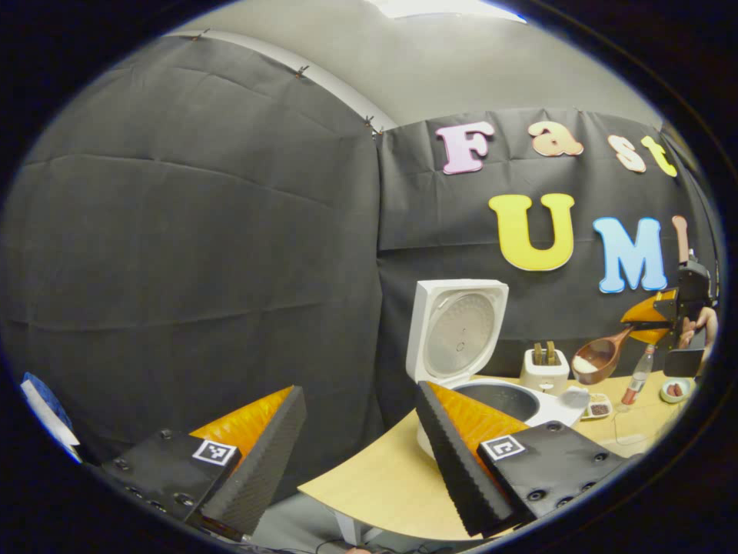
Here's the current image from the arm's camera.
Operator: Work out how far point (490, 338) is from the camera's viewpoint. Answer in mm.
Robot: 515
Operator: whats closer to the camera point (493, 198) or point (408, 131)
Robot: point (493, 198)
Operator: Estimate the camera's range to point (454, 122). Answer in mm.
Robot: 984
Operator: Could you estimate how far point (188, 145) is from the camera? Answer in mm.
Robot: 407
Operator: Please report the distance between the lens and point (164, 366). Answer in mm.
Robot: 390
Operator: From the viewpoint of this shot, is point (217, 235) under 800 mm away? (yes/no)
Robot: Yes
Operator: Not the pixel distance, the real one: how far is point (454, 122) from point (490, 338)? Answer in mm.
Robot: 1183
